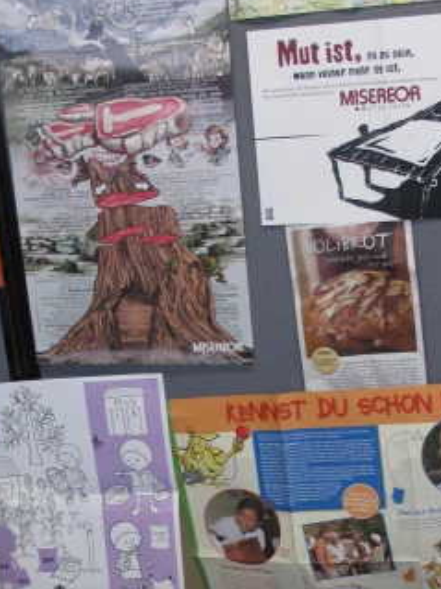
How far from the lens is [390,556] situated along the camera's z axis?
5.57 feet

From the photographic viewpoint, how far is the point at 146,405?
1.74m

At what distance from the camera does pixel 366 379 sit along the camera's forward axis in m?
1.67

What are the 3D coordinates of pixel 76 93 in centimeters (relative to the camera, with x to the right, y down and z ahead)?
(-22, -30, 167)

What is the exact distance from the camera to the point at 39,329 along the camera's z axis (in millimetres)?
1761

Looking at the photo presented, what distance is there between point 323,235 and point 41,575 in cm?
74

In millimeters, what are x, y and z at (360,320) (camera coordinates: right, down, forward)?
(212, 40, 1655)

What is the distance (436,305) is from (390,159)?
8.8 inches

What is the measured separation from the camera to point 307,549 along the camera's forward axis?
1727 millimetres

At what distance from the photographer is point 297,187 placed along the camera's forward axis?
1.63 metres

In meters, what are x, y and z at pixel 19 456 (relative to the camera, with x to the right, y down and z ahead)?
(-0.34, 0.27, 1.79)

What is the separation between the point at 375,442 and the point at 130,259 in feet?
1.56

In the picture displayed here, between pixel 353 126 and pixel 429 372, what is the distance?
1.25 feet

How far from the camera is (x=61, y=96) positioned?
168 centimetres

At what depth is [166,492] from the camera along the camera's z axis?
1.75 meters

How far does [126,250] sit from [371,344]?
40cm

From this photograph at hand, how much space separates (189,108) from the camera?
1.65 meters

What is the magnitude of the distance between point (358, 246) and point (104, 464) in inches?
21.4
